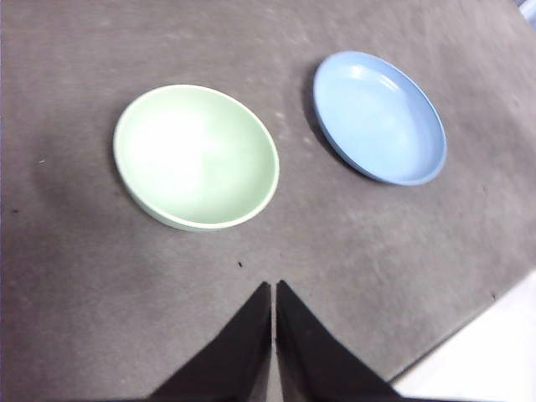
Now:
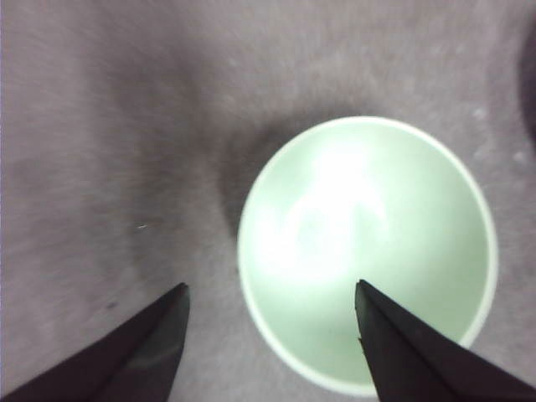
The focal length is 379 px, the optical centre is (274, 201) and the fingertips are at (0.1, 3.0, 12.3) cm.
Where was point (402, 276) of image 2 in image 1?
[232, 188]
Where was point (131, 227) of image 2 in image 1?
[33, 161]
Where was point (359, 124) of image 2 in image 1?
[199, 90]
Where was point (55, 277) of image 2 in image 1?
out of view
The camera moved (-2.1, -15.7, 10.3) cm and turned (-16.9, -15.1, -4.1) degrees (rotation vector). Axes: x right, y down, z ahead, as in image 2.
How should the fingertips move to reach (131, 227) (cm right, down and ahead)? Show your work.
In image 1: (33, 161)
Lens distortion: small
With the camera's turn undone = (33, 161) rotated by (16.9, 15.1, 4.1) degrees = (150, 39)
Shift in y = 39 - 227 = -188 px
Pixels from centre = 39 - 201 = -162 px
Depth = (focal length * move down - pixels from centre * move ahead) / shift = (379 * (-15.7) - (-162) * 10.3) / (-188) = (-5950.3 - (-1668.6)) / (-188) = -4281.7 / (-188) = 22.8 cm
Right of the camera = (x - centre x) * depth / focal length = (131 - 274) * 22.8 / 379 = -8.6 cm
Down from the camera = (y - centre y) * depth / focal length = (227 - 201) * 22.8 / 379 = 1.6 cm
Offset = (right, down, depth) - fingertips = (-8.6, 1.6, 22.8) - (0.1, 3.0, 12.3) = (-8.7, -1.4, 10.5) cm
Would the fingertips close on that exact spot? no
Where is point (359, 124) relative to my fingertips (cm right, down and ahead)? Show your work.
In image 1: (199, 90)
Lens distortion: small
With the camera's turn undone = (199, 90) rotated by (16.9, 15.1, 4.1) degrees = (311, -47)
Shift in y = -47 - 124 = -171 px
Pixels from centre = -47 - 201 = -248 px
Depth = (focal length * move down - pixels from centre * move ahead) / shift = (379 * (-15.7) - (-248) * 10.3) / (-171) = (-5950.3 - (-2554.4)) / (-171) = -3395.9 / (-171) = 19.9 cm
Right of the camera = (x - centre x) * depth / focal length = (359 - 274) * 19.9 / 379 = 4.5 cm
Down from the camera = (y - centre y) * depth / focal length = (124 - 201) * 19.9 / 379 = -4.0 cm
Offset = (right, down, depth) - fingertips = (4.5, -4.0, 19.9) - (0.1, 3.0, 12.3) = (4.4, -7.0, 7.6) cm
Would the fingertips close on that exact spot? no
